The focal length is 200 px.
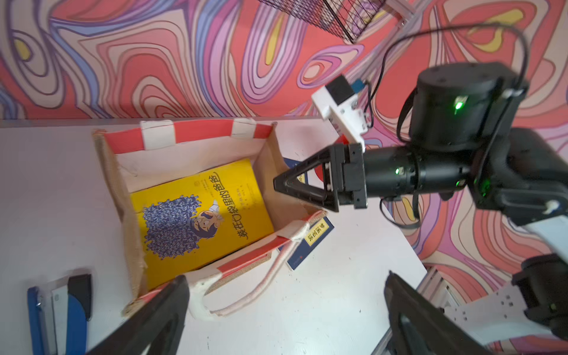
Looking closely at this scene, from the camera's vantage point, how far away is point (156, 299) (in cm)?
7.7

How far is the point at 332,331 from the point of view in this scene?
0.460 meters

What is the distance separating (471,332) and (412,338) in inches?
19.55

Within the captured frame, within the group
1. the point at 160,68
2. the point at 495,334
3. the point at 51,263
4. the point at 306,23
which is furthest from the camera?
the point at 306,23

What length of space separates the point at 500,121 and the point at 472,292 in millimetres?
796

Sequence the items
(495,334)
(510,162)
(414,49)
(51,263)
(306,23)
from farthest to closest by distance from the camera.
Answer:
(414,49), (306,23), (495,334), (51,263), (510,162)

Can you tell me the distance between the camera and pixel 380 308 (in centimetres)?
55.1

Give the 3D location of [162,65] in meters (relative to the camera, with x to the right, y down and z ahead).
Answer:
(-0.286, -0.239, 0.463)

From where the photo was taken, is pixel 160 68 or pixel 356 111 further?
pixel 160 68

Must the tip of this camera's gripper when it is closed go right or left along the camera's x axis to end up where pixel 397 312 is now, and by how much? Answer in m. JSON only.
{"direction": "right", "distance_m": 0.048}

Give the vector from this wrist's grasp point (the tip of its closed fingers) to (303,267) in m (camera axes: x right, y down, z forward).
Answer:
(0.046, 0.171, 0.412)

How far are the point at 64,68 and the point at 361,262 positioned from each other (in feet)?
2.692

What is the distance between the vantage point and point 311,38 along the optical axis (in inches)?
23.64

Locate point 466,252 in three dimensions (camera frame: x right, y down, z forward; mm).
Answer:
(613, 248, 669)

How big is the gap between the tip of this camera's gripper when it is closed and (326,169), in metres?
0.163

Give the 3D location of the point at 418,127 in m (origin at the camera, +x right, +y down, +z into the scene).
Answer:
(0.143, -0.047, 0.213)

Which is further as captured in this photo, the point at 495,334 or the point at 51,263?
the point at 495,334

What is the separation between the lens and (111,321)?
31.3 centimetres

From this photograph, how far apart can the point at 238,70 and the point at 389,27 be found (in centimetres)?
56.7

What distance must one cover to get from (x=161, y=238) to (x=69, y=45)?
376 mm

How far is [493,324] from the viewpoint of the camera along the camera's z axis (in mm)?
354

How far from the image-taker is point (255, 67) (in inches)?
23.08

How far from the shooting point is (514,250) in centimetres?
58.1

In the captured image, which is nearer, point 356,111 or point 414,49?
point 356,111

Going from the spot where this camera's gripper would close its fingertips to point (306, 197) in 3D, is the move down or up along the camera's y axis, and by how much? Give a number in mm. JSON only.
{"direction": "up", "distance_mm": 25}

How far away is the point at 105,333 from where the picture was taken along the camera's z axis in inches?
11.96

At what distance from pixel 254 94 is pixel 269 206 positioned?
0.415 m
